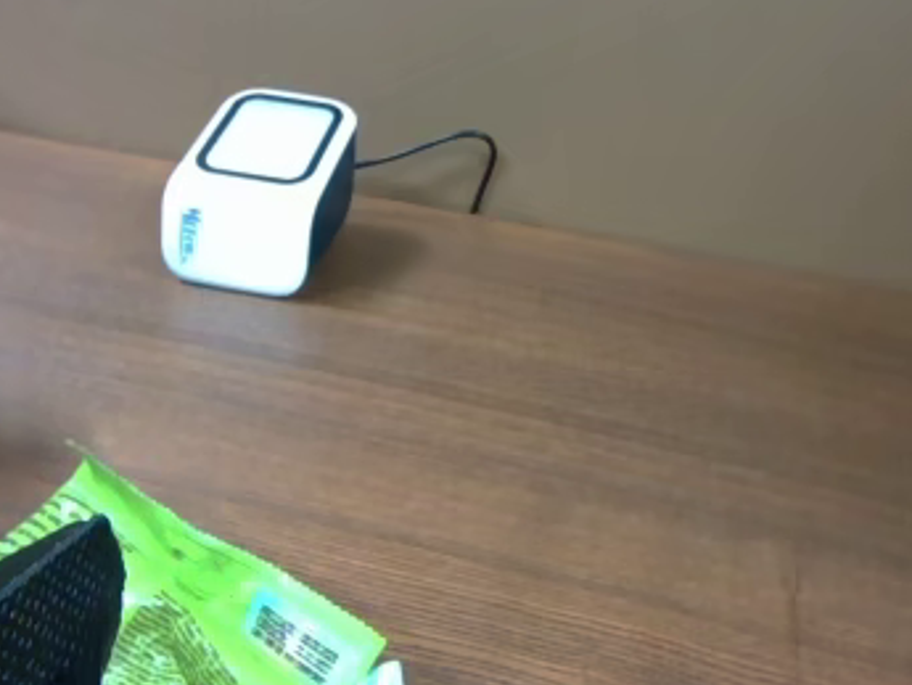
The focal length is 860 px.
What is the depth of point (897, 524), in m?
0.388
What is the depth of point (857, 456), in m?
0.429
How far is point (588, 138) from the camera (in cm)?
61.0
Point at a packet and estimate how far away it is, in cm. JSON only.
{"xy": [244, 654], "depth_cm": 25.8}
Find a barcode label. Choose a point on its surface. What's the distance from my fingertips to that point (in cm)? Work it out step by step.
Where the fingertips would meet: at (532, 566), depth: about 9.5 cm
Barcode label: at (297, 646), depth: about 26.3 cm
Forward = object depth - fingertip depth = 26.3 - 9.5 = 16.8 cm
Right of the fingertips: about -7.3 cm
Down from the fingertips: about 8.7 cm
Distance = sqrt(forward^2 + right^2 + down^2) = sqrt(16.8^2 + (-7.3)^2 + 8.7^2) = 20.3 cm
